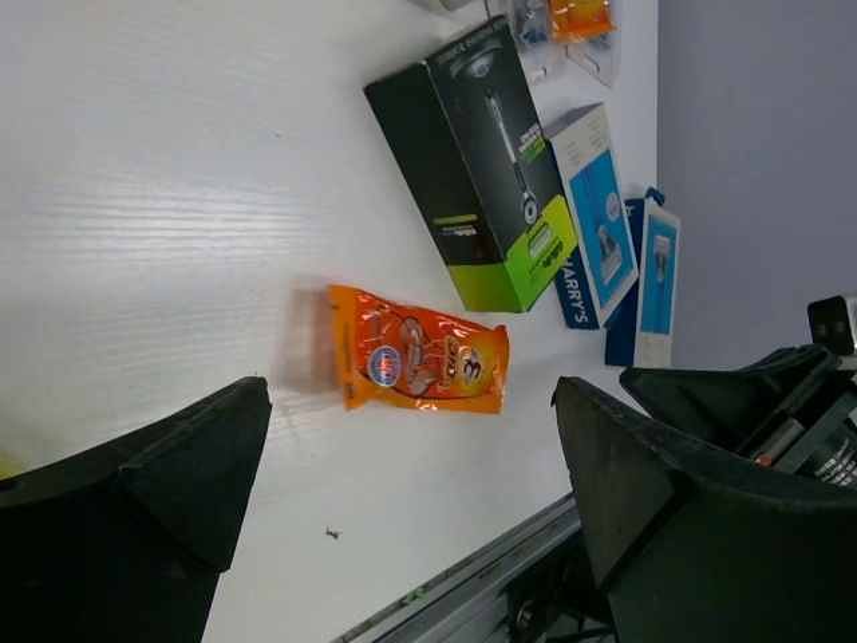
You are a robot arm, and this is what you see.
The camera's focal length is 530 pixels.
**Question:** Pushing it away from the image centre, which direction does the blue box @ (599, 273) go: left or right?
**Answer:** Right.

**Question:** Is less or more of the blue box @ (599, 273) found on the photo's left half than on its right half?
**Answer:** Less.

